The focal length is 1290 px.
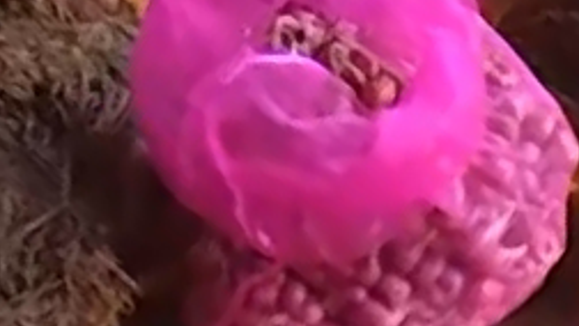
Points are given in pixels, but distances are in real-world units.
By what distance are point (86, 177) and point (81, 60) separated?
146 mm

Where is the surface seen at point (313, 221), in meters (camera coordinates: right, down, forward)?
(0.019, 0.046, 1.031)

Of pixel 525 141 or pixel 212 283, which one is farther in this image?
pixel 212 283

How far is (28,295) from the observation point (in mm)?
1090

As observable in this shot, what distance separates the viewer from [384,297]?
1.07 metres

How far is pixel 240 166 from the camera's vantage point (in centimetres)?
101.5

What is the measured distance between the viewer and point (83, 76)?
123.1 cm

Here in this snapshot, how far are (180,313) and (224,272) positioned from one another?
5.23 inches

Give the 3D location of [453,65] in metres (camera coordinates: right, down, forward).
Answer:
(0.129, -0.077, 1.013)

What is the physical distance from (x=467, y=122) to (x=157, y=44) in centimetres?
29.5

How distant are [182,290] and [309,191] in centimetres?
29.8

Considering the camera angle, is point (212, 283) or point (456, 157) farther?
point (212, 283)

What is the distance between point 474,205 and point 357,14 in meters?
0.20

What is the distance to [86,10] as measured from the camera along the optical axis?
1370 millimetres

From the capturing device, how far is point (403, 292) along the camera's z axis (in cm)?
107.1

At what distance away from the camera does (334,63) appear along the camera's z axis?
111.9 cm

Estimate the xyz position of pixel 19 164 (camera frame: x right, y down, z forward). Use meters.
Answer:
(-0.251, 0.001, 1.203)

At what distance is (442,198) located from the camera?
1026 mm

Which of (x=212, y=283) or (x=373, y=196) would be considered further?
(x=212, y=283)

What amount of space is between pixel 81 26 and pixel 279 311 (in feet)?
1.39

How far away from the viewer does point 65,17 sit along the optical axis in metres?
1.36
